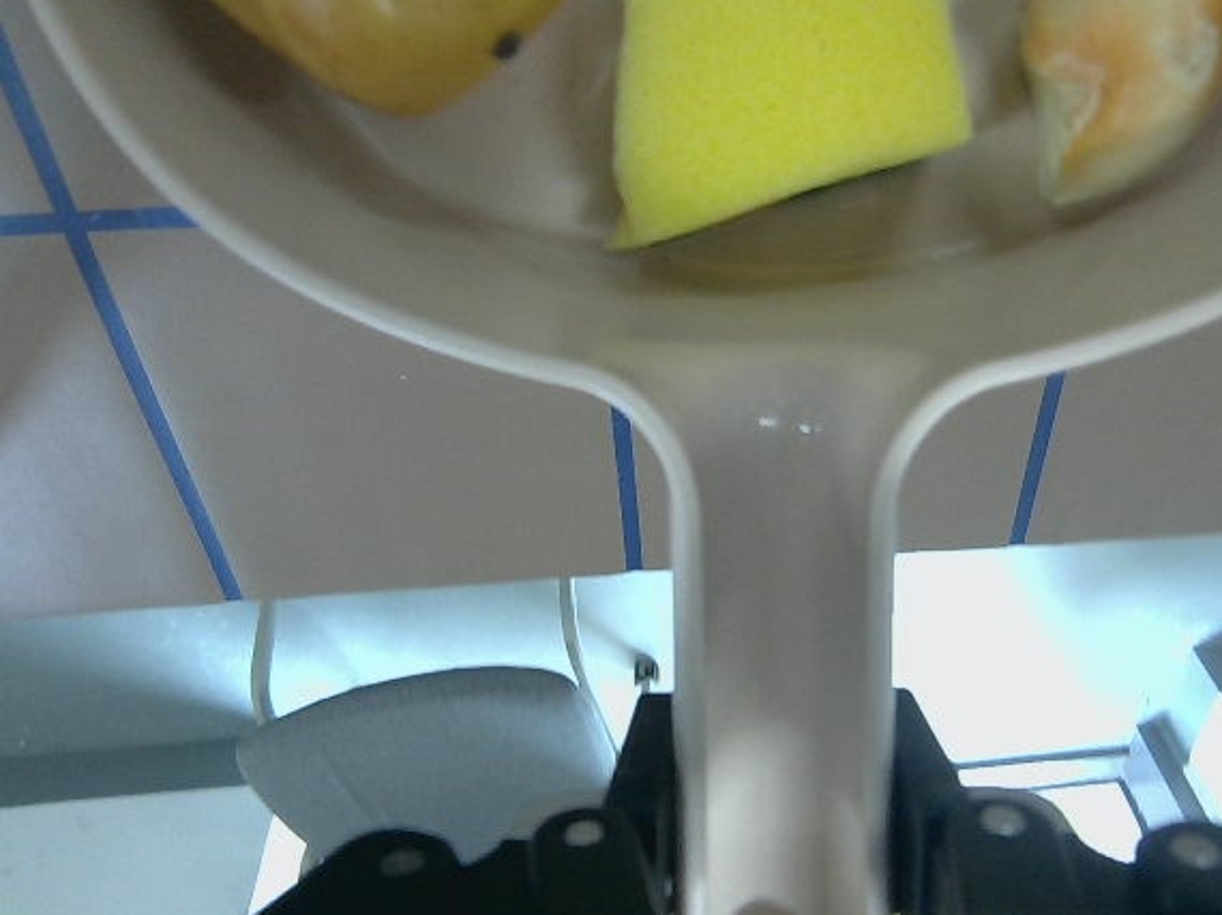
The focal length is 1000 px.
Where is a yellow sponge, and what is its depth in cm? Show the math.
Pixel: (764, 95)
Edge pixels: (616, 116), (967, 116)
Apparent span = 967 − 616 = 351 px
True span ≈ 6.2 cm
Depth = focal length × true span ÷ apparent span = 1000 × 6.2 ÷ 351 = 17.7 cm
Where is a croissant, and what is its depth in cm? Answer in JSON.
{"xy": [1126, 63], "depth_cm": 16.9}
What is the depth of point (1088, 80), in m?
0.17
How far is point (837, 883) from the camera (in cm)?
13.6
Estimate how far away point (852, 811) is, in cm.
13.6
